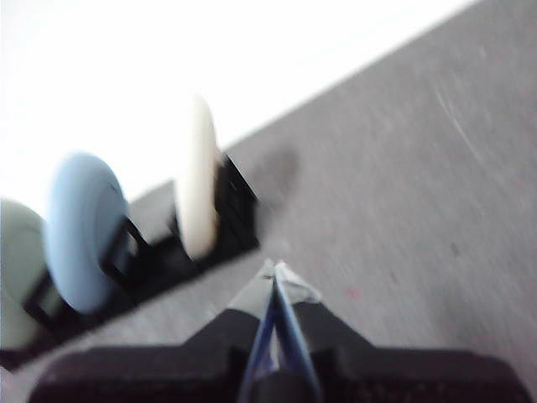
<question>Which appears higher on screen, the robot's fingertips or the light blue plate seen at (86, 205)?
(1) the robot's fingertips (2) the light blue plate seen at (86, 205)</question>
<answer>2</answer>
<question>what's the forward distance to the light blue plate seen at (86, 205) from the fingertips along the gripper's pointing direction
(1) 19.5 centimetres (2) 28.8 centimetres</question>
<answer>2</answer>
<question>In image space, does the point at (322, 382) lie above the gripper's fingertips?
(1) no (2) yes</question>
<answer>1</answer>
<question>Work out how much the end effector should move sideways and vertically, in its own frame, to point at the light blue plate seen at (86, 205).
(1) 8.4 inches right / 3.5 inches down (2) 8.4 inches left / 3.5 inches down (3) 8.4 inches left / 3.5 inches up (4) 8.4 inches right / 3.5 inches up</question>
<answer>2</answer>
